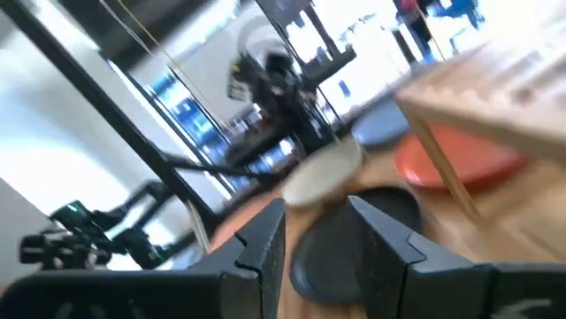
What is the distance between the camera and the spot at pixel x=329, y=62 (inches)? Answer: 41.1 in
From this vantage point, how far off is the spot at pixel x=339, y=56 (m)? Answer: 1.024 m
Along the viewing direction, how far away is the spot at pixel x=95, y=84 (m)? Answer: 0.677 m
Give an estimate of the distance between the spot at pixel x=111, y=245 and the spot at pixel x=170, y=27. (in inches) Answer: 128.7 in
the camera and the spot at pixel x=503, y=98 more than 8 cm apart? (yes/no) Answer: yes
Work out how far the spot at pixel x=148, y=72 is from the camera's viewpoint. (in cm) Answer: 352.9 cm
